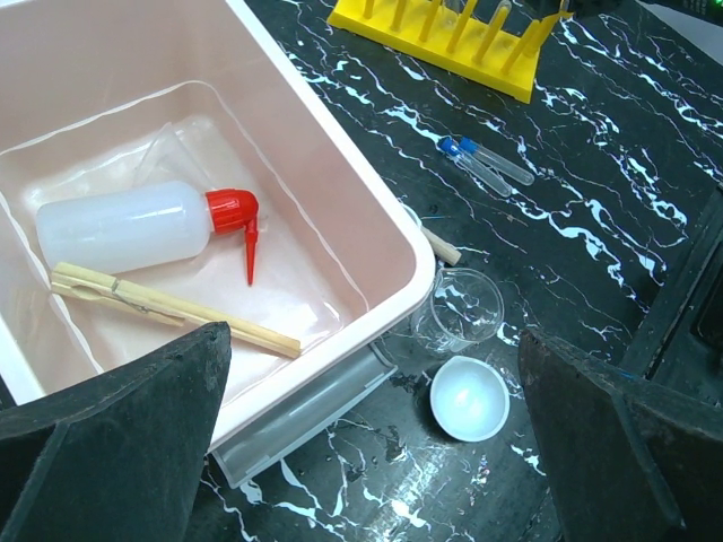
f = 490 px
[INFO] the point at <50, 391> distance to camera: 22.8 centimetres.
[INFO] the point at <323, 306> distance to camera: 40.6 centimetres.
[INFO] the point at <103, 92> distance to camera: 37.5 centimetres.
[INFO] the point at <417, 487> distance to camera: 37.0 centimetres.
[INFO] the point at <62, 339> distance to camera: 30.2 centimetres.
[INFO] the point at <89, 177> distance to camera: 41.1 centimetres.
